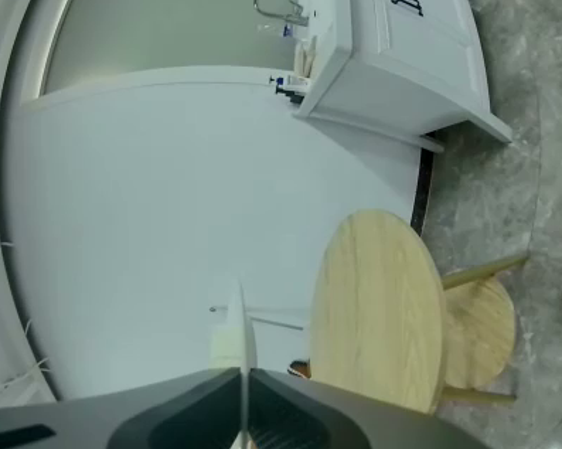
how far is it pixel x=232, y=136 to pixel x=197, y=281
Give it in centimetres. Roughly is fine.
About 73 cm apart.
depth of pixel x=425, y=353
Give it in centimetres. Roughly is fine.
Roughly 22 cm from the viewpoint.
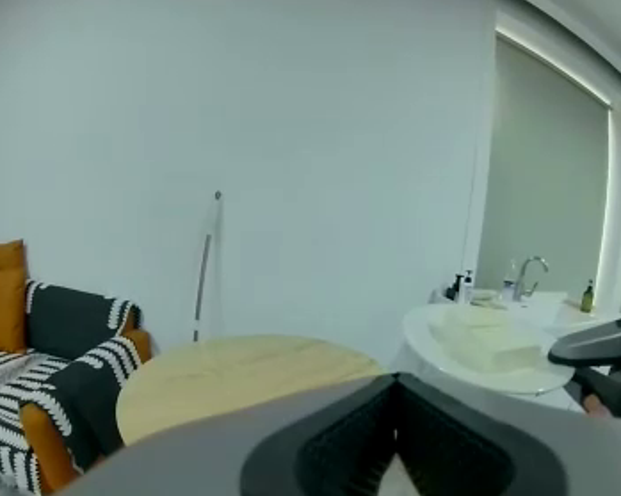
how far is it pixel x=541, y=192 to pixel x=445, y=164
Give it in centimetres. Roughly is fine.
About 82 cm apart.
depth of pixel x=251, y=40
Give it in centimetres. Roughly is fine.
Roughly 105 cm from the viewpoint.
